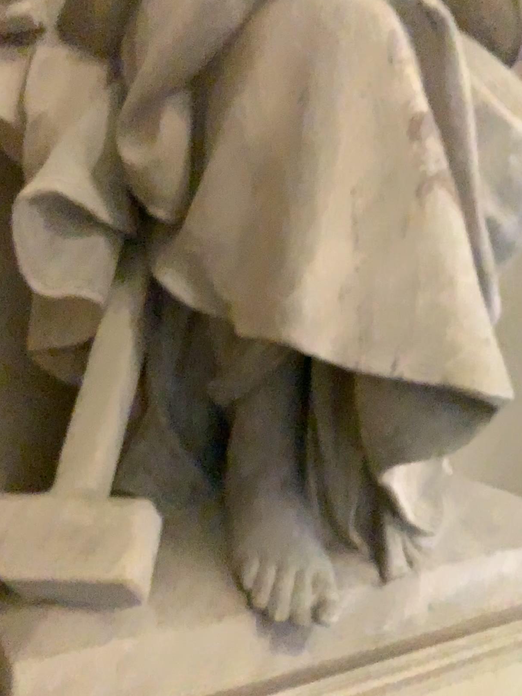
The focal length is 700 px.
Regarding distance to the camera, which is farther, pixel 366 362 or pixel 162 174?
pixel 162 174

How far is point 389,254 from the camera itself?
0.95m

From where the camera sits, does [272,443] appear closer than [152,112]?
No

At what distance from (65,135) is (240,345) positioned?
63 centimetres

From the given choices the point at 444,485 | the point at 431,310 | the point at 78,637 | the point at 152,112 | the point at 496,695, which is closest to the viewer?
the point at 431,310

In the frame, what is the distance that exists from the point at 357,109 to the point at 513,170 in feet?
1.72

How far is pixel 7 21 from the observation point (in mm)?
1439

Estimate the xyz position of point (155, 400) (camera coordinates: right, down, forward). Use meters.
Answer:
(-0.23, 0.12, 1.55)

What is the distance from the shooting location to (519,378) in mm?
2606

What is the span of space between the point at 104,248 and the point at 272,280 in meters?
0.53

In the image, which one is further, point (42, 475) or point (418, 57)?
point (42, 475)

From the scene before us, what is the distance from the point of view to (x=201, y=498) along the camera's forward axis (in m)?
1.54

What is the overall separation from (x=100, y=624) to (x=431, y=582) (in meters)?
0.72

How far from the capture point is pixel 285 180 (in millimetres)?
1017

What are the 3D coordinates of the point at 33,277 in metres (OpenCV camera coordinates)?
(-0.43, -0.13, 1.34)

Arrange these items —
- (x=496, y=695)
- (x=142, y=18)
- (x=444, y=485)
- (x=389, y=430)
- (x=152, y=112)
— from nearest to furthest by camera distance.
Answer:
(x=389, y=430)
(x=152, y=112)
(x=142, y=18)
(x=496, y=695)
(x=444, y=485)

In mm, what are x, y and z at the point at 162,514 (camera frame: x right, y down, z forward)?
(-204, 346, 1471)

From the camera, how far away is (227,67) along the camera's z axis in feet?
3.70

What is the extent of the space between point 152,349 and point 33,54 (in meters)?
0.68

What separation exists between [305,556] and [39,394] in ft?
3.56

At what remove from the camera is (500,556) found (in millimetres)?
1612

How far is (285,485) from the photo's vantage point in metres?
1.39

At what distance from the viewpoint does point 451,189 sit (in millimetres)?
1067
